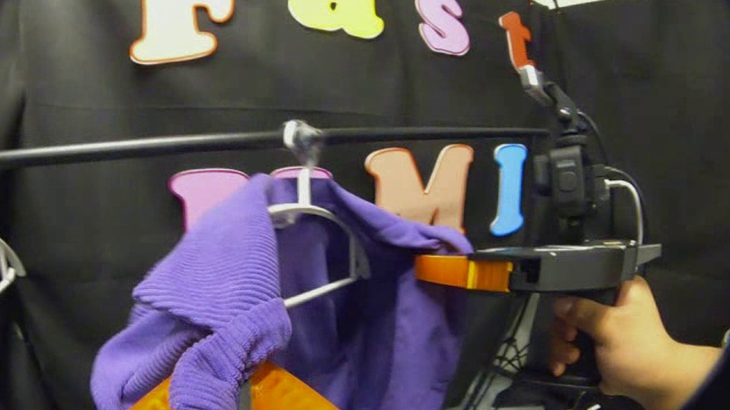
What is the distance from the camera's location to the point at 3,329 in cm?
36.8

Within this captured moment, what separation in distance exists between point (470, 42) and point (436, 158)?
404 millimetres

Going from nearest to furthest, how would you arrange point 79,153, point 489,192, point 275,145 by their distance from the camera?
1. point 79,153
2. point 275,145
3. point 489,192

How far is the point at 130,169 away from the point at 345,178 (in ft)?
1.378

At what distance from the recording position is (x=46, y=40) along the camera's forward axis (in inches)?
15.89

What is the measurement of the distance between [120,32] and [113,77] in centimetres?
10.9

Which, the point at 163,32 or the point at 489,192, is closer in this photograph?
the point at 163,32

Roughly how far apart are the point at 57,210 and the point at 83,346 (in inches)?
12.52

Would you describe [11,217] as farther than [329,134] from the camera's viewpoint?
Yes

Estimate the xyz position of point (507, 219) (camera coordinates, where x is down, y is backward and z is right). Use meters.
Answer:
(0.051, -1.000, 0.420)

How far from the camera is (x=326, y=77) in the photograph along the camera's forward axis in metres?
0.700

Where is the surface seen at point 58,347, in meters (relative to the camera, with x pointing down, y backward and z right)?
(0.344, -0.472, -0.554)

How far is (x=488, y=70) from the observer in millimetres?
940

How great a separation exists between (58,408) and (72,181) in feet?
1.959

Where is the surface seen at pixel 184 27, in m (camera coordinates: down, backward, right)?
(-0.388, -0.553, -0.314)

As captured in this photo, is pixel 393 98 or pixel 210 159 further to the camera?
pixel 393 98

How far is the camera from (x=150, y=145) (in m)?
0.251

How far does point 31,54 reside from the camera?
0.385 m

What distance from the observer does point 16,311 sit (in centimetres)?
41.7

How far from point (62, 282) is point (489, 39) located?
1264 millimetres

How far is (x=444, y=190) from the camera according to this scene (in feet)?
2.830

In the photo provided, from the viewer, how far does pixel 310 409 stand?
99mm

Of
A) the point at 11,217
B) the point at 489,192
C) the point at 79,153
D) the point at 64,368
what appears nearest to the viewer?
the point at 79,153
